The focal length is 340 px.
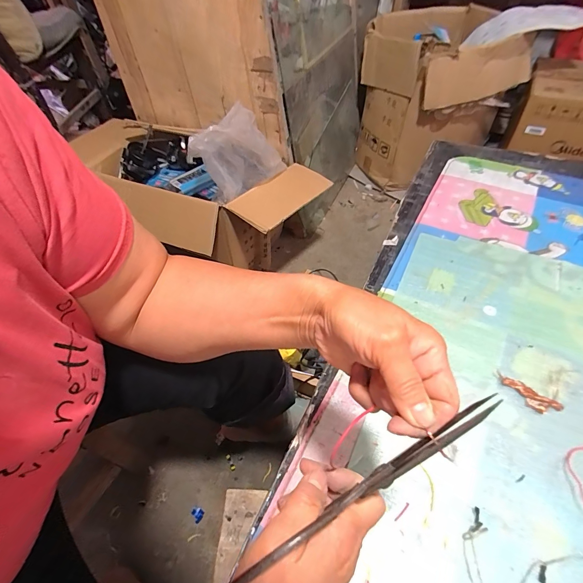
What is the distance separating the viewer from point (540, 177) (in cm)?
79.3

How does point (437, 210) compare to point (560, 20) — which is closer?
point (437, 210)

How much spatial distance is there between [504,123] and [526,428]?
4.340ft

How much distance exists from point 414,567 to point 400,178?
1.121 m

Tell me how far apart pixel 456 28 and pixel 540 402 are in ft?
4.056

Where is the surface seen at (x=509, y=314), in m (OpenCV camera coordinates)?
(0.355, 0.038, 0.550)

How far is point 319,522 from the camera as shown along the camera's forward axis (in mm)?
190

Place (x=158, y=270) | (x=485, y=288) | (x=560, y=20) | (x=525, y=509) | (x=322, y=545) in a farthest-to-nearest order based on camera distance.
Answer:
(x=560, y=20) → (x=485, y=288) → (x=525, y=509) → (x=158, y=270) → (x=322, y=545)

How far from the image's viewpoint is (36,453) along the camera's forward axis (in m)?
0.228

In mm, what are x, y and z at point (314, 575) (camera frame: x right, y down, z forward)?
(13, 157, 187)

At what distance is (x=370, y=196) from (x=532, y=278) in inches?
30.14

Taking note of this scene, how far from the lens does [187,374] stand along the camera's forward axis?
0.367 meters

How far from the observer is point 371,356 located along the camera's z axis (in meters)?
0.216

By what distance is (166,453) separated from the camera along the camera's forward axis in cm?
71.6

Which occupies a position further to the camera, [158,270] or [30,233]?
[158,270]

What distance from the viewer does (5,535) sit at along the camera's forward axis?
0.216 m

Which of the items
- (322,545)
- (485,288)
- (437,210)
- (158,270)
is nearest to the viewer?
(322,545)

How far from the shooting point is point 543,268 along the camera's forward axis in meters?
0.609

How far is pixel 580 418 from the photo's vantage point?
17.37 inches

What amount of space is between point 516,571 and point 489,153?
0.901 m

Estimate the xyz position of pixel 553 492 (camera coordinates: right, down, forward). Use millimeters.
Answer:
(304, 233, 392)

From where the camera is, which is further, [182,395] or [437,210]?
[437,210]

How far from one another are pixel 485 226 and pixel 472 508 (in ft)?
1.742
